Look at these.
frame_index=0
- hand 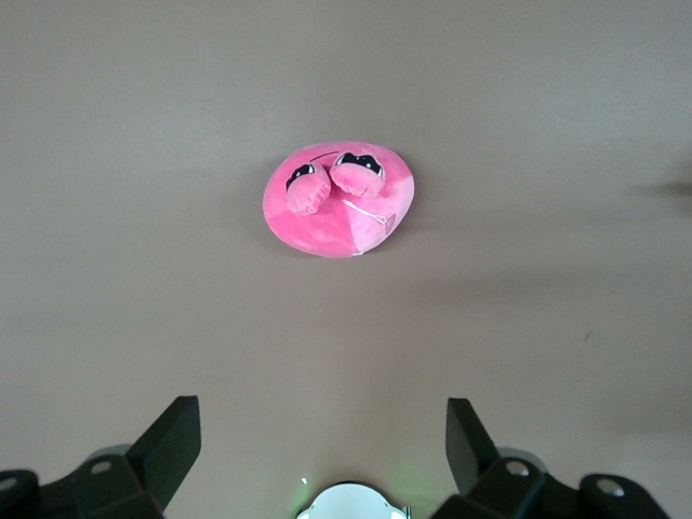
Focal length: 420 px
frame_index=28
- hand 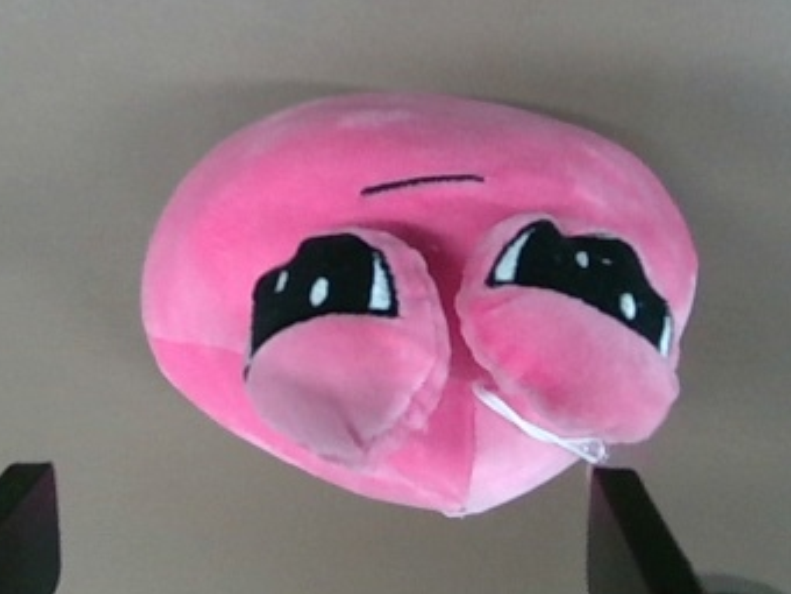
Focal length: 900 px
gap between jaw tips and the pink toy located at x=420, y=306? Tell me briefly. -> Distance is 6.1 cm.
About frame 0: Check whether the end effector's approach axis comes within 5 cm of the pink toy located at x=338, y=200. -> No
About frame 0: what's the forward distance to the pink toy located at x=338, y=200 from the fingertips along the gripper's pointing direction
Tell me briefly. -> Looks like 31.4 cm.
